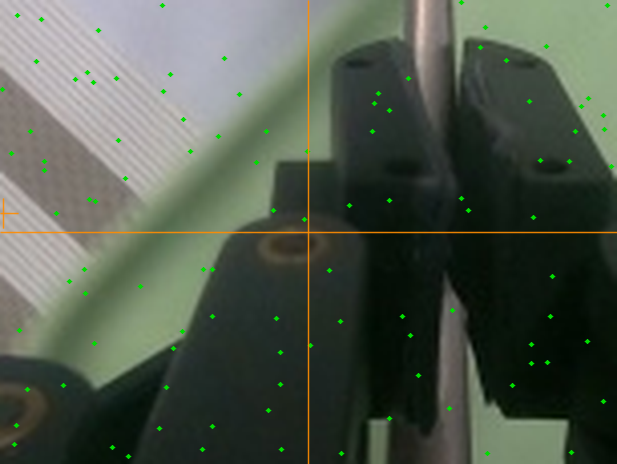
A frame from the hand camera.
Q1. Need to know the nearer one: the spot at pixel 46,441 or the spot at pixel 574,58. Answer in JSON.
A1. {"answer": "spot at pixel 46,441"}

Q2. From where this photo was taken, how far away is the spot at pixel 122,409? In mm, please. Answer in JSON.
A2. {"answer_mm": 72}

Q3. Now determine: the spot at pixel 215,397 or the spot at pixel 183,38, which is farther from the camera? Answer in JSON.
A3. {"answer": "spot at pixel 183,38"}

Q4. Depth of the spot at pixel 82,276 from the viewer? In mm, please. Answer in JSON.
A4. {"answer_mm": 137}

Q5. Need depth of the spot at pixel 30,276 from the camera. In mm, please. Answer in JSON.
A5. {"answer_mm": 138}

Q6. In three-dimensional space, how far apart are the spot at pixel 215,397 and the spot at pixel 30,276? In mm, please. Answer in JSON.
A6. {"answer_mm": 84}

